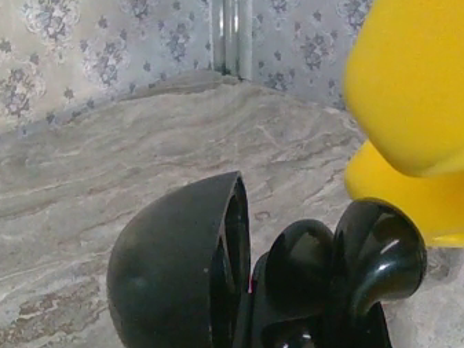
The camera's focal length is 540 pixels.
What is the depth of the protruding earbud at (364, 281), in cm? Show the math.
Physical size: about 1.2 cm
Opposite edges: (331, 277), (416, 289)
Apparent size = sqrt((416 - 331)^2 + (289 - 277)^2) = 86 px
Depth = focal length * physical size / apparent size = 540 * 1.2 / 86 = 7.5 cm
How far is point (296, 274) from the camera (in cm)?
8.0
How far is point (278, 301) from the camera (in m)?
0.080
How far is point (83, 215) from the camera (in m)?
0.422
